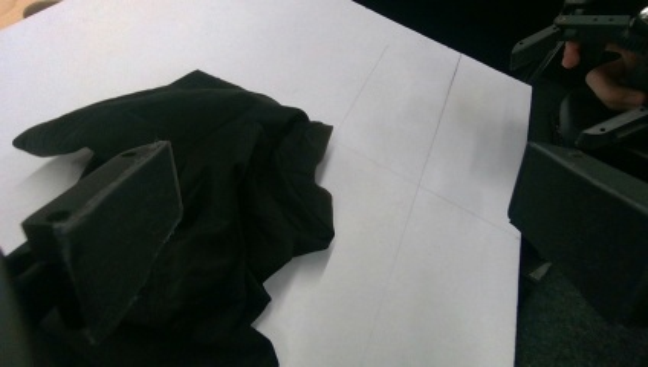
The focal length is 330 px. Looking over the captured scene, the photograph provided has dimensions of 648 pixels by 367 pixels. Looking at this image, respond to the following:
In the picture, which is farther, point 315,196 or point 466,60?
point 466,60

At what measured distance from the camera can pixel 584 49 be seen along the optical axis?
0.288m

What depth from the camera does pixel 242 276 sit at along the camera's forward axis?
0.175 metres

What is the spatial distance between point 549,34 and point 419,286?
0.242m

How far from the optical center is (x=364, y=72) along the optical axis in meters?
0.385

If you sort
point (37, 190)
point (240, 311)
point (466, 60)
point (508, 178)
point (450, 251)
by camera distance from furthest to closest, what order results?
point (466, 60), point (508, 178), point (450, 251), point (37, 190), point (240, 311)

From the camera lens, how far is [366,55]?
404 millimetres

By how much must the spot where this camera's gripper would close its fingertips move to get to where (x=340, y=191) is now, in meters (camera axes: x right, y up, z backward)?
(0.009, -0.012, -0.181)

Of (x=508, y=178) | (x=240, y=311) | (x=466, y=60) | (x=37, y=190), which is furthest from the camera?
(x=466, y=60)

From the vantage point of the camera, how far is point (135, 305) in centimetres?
16.6

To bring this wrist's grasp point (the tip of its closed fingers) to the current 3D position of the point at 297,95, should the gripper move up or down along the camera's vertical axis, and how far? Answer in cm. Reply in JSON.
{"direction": "up", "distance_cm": 8.5}

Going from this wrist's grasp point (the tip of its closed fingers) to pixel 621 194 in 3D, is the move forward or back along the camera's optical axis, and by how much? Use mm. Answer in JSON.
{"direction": "back", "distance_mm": 45}

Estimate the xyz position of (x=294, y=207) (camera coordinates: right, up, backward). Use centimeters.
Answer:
(-2.1, -1.6, -23.0)

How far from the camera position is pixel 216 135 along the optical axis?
7.07 inches

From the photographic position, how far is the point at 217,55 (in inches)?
13.35

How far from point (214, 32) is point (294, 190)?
23.0 centimetres

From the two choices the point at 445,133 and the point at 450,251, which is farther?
the point at 445,133

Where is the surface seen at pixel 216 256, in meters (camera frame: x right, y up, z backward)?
(-0.053, -0.036, -0.164)

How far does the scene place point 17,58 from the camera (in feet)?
0.916

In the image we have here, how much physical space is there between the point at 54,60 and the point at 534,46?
42.1cm

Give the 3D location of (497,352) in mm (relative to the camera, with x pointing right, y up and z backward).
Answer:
(130, -127, -248)

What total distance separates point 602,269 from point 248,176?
0.169 metres

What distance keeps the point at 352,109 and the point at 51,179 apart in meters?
0.261

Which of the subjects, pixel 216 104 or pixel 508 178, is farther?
pixel 508 178

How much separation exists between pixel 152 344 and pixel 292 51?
31.3 centimetres

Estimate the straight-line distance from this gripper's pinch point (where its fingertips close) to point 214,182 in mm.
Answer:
78

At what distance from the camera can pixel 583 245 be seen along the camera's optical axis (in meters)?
0.070
